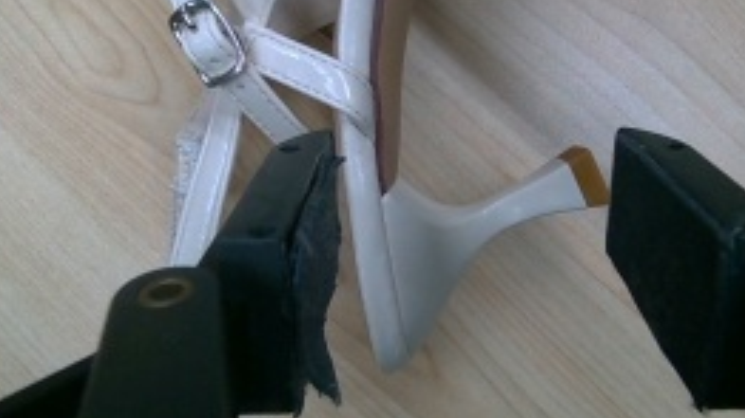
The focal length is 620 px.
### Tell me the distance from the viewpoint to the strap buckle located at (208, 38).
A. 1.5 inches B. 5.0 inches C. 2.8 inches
B

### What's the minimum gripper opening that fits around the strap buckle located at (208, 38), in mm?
11 millimetres

